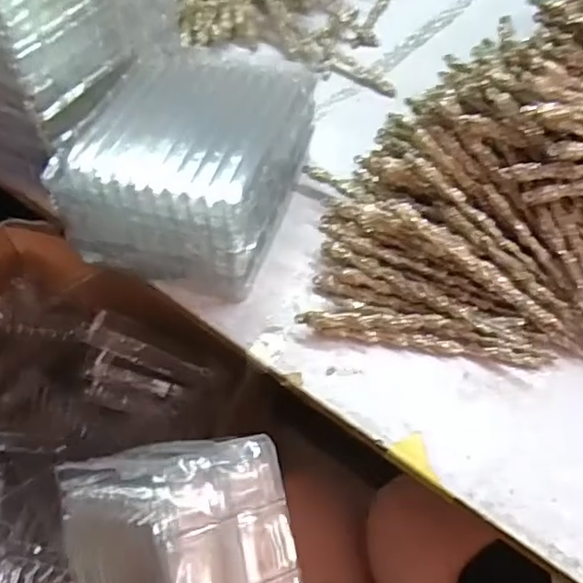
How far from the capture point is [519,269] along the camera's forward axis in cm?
40.9

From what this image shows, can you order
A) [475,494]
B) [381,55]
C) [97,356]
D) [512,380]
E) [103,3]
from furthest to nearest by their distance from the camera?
[97,356] → [381,55] → [103,3] → [512,380] → [475,494]

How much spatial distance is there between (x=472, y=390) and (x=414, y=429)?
50 millimetres

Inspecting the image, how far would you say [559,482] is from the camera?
36.5 centimetres

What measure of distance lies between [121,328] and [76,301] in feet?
0.214

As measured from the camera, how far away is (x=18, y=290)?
78.5 cm

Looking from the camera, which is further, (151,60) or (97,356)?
(97,356)

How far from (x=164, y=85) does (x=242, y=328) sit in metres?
0.205

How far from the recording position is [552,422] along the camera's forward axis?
0.391m

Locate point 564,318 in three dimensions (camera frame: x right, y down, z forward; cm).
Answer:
(18.6, 1.8, 40.5)

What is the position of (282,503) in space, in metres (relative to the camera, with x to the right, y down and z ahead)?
(-0.003, 0.083, 0.232)

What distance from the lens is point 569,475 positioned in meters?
0.368

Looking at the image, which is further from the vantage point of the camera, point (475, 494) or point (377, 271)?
point (377, 271)

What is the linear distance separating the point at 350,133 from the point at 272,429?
321 mm

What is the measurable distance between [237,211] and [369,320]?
0.117 meters

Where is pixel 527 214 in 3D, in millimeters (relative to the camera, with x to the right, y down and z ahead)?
(162, -53, 408)

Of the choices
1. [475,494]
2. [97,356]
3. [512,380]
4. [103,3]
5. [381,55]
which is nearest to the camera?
[475,494]

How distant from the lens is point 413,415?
0.388 metres

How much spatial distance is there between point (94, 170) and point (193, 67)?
140 mm

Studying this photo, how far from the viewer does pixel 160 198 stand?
1.319 ft

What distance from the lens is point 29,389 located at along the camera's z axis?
68.8cm

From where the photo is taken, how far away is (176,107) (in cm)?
45.2
